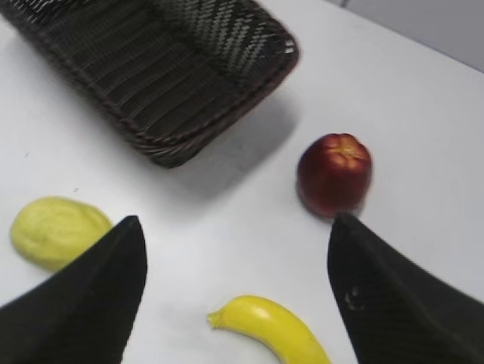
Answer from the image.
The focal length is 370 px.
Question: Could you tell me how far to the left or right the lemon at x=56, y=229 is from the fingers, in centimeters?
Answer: left 13.7

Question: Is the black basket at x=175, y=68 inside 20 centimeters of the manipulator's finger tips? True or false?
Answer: False.

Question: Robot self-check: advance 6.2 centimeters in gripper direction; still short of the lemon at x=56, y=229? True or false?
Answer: True.

